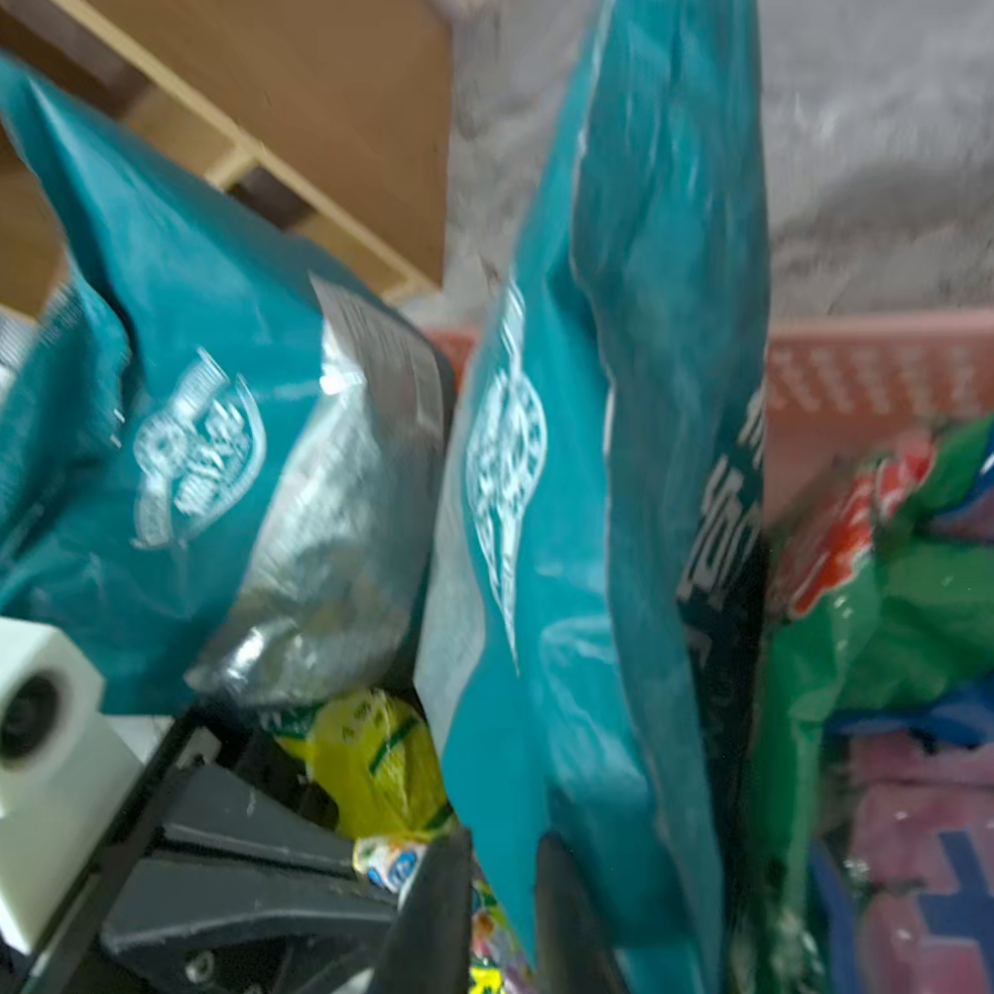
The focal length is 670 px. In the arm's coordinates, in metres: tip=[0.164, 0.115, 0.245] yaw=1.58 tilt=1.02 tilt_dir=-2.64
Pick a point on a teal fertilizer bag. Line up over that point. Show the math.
Teal fertilizer bag: pixel (616, 305)
Going straight down, the gripper lands at: (864, 816)
Error right in the image ≈ 0.030 m (measured in the arm's xy plane; from this camera angle, the point appears left of the landing spot)
Error up in the image ≈ 0.070 m
Image right, in the arm's axes = (cos(yaw), sin(yaw)) = (cos(1.58), sin(1.58)) = (-0.009, 1.000)
Image up, in the arm's axes = (-sin(yaw), cos(yaw)) = (-1.000, -0.009)
Move = error right × image right + error up × image up = 0.030 × (-0.009, 1.000) + 0.070 × (-1.000, -0.009) = (-0.070, 0.029) m
Goal = tip + move = (0.164, 0.115) + (-0.070, 0.029) = (0.094, 0.144) m
Distance to move = √((-0.070)² + 0.029²) = 0.076 m
Lined up before the move (within 0.02 m)? 0.076 ≥ 0.02, so no
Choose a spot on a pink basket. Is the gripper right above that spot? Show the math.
Pink basket: pixel (868, 375)
Going straight down, the gripper lands at: (864, 816)
Error right in the image ≈ 0.038 m
Error up in the image ≈ 0.153 m
Image right, in the arm's axes = (cos(yaw), sin(yaw)) = (cos(1.58), sin(1.58)) = (-0.009, 1.000)
Image up, in the arm's axes = (-sin(yaw), cos(yaw)) = (-1.000, -0.009)
Move = error right × image right + error up × image up = 0.038 × (-0.009, 1.000) + 0.153 × (-1.000, -0.009) = (-0.153, 0.037) m
Goal = tip + move = (0.164, 0.115) + (-0.153, 0.037) = (0.011, 0.152) m
Distance to move = √((-0.153)² + 0.037²) = 0.157 m
Lined up (within 0.02 m)? 0.157 ≥ 0.02, so no
